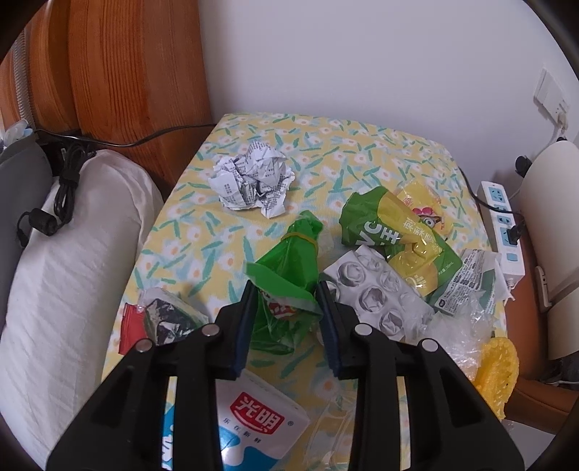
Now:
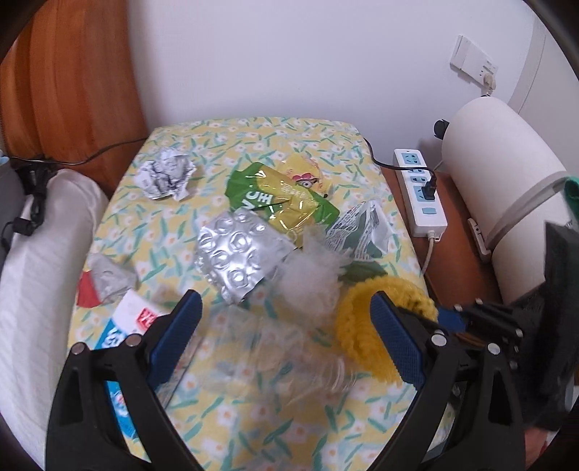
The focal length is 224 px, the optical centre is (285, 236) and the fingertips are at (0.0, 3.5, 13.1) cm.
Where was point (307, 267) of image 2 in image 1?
[455, 335]
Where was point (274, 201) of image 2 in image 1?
[399, 241]
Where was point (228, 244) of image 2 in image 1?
[359, 300]
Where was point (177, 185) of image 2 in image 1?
[268, 196]
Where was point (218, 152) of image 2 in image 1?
[312, 157]
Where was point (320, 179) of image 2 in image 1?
[442, 219]
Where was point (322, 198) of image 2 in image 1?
[444, 241]
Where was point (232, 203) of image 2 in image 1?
[346, 234]
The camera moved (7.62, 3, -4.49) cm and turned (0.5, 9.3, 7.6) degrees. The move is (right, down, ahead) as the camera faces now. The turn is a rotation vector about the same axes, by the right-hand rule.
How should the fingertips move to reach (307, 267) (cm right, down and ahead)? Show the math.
In image 1: (455, 335)
Lens distortion: too large to triangulate
Estimated depth ≈ 14.7 cm
Right of the camera = (x - centre x) × depth / focal length = (307 - 285) × 14.7 / 224 = 1.4 cm
Down from the camera = (y - centre y) × depth / focal length = (267 - 236) × 14.7 / 224 = 2.0 cm
From the fingertips = (right, down, depth) - fingertips = (1.4, 2.0, 14.7) - (0.0, 3.5, 13.1) = (1.4, -1.5, 1.6) cm
Would the fingertips close on that exact spot? no
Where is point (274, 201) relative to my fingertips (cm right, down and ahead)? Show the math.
In image 1: (399, 241)
Lens distortion: too large to triangulate
Estimated depth ≈ 22.3 cm
Right of the camera = (x - centre x) × depth / focal length = (274 - 285) × 22.3 / 224 = -1.1 cm
Down from the camera = (y - centre y) × depth / focal length = (201 - 236) × 22.3 / 224 = -3.5 cm
From the fingertips = (right, down, depth) - fingertips = (-1.1, -3.5, 22.3) - (0.0, 3.5, 13.1) = (-1.1, -7.0, 9.2) cm
Would the fingertips close on that exact spot? no
